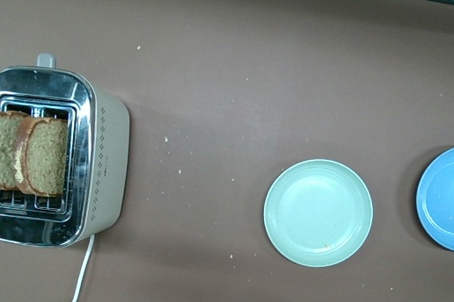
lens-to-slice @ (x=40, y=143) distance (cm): 44.3
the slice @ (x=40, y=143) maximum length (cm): 10.2
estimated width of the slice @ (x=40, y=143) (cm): 7.1
